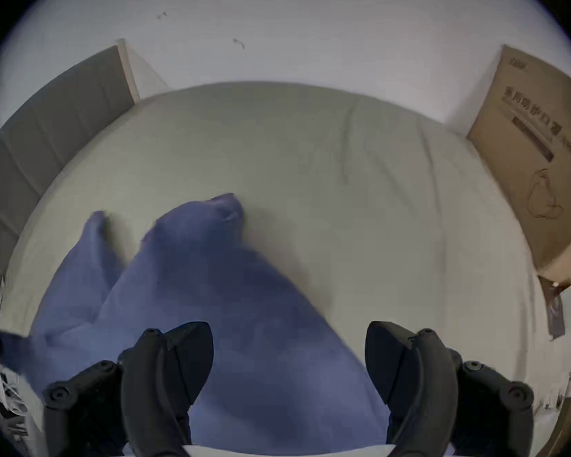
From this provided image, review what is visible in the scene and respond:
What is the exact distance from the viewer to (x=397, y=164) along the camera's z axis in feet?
0.930

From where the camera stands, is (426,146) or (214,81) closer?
(426,146)

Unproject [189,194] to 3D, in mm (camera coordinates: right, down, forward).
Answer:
(-122, -45, 227)

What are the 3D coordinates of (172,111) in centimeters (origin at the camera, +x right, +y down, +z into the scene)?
(-29.9, -31.7, 40.3)

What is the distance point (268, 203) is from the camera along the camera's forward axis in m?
0.220

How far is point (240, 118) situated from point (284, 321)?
0.371 m

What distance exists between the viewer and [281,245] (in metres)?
0.189

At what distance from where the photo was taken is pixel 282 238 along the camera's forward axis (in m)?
0.194

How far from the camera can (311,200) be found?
22.4cm

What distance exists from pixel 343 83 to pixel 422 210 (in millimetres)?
566

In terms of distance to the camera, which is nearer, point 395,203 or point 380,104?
point 395,203

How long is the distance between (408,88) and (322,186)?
2.034ft

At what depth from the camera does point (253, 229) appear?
199mm

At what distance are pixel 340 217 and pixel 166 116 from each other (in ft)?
1.608

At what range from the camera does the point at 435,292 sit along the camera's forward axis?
16.1 centimetres

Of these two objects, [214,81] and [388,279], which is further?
[214,81]

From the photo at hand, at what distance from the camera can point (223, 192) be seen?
229mm

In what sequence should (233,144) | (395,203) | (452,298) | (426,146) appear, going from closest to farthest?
(452,298)
(395,203)
(233,144)
(426,146)

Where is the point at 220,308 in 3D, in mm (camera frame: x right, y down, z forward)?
(-63, 78, 173)

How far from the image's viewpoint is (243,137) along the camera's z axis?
303mm

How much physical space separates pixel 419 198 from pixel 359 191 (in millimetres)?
100

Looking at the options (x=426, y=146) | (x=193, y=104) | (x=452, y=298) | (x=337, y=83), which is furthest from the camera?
(x=337, y=83)

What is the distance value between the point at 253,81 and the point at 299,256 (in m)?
0.634
